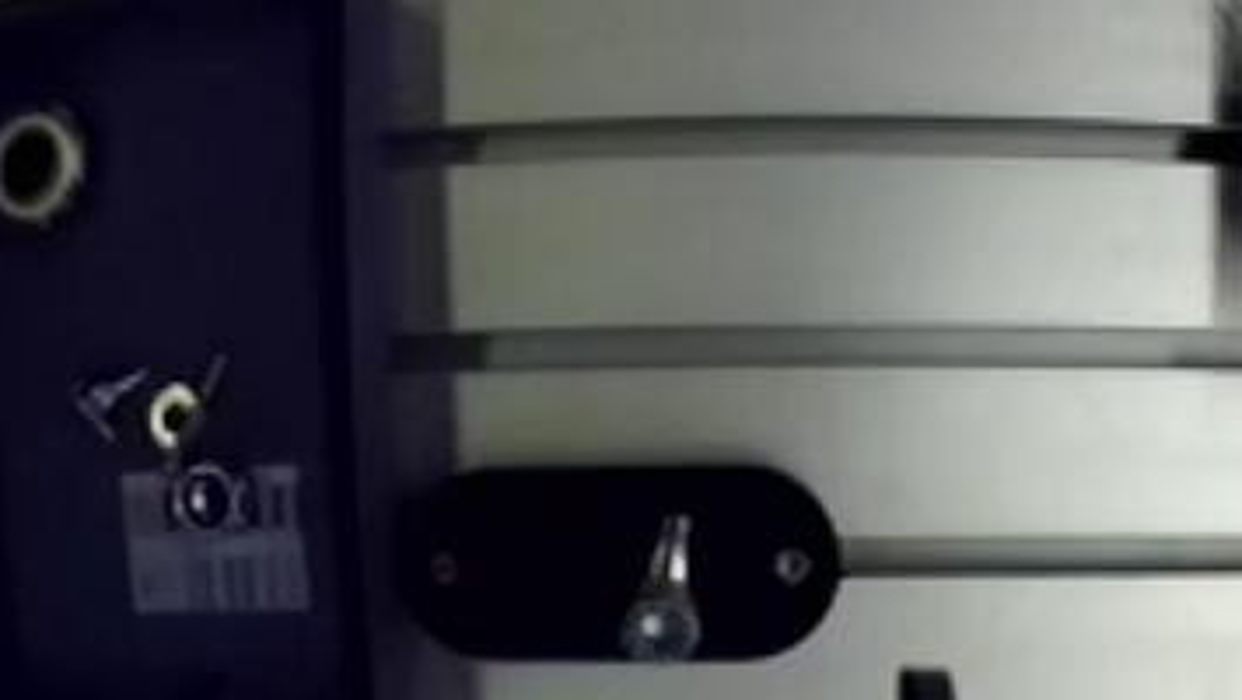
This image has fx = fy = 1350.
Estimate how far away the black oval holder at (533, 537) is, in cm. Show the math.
Physical size: about 10.4 cm
Edges: (400, 563), (841, 563)
Size in pixels = 841 - 400 = 441 px
Depth = focal length * physical size / size in pixels = 1350 * 10.4 / 441 = 31.8 cm
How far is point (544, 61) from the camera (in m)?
0.300
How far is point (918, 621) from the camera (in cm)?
32.3
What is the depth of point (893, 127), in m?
0.309
